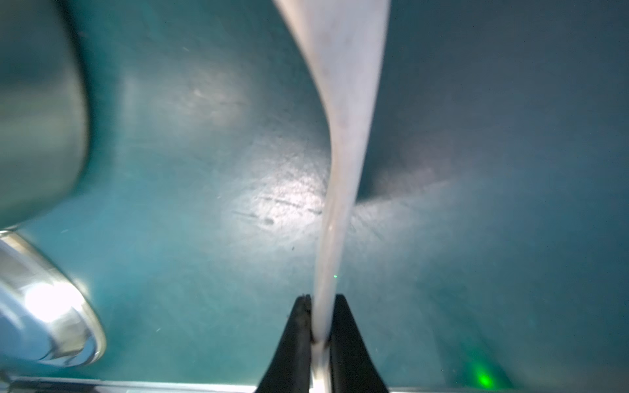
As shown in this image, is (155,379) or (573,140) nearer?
(573,140)

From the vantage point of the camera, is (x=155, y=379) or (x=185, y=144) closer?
(x=185, y=144)

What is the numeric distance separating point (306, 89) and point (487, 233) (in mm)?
121

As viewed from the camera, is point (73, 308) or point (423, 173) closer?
point (423, 173)

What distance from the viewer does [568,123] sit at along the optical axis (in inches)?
3.68

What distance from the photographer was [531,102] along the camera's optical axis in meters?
0.093

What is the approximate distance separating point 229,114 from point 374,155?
78mm

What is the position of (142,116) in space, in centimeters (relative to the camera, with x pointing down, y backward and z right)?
(-3.8, -12.4, -9.6)

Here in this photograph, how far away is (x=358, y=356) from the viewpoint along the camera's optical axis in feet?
0.207

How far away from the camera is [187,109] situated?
118 mm

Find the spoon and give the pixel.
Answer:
(340,136)

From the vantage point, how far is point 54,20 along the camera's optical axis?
0.103m

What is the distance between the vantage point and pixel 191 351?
9.05 inches

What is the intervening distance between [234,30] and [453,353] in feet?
0.787

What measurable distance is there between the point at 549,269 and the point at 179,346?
0.314m

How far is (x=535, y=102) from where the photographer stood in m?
0.092

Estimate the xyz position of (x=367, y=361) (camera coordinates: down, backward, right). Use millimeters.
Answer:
(45, -62, 15)

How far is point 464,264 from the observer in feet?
0.431
